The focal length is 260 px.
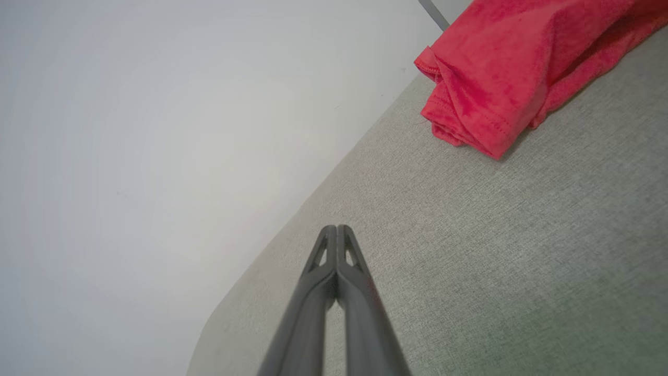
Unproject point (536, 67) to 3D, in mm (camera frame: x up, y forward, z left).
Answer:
(74, 153, -124)

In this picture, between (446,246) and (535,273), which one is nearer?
(535,273)

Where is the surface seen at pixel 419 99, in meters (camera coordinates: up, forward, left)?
(0.109, 0.318, -0.107)

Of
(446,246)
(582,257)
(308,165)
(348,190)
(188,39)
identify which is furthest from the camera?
(308,165)

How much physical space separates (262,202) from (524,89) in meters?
0.572

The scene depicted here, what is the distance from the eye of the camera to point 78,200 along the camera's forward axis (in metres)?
0.592

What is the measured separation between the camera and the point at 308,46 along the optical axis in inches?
20.20

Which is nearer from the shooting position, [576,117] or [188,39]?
[576,117]

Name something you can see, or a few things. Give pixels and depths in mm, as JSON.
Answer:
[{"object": "garment", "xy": [511, 68], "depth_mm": 163}]

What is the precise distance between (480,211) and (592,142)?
73 millimetres

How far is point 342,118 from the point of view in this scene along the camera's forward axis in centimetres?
60.2

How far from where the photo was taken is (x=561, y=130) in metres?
0.161

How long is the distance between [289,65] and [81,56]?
1.196ft

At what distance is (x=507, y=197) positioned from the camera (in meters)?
0.169

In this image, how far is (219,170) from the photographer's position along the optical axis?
1.926 ft

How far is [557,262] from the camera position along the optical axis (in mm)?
132

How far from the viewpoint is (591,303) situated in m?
0.113

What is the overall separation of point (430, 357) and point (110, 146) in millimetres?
671
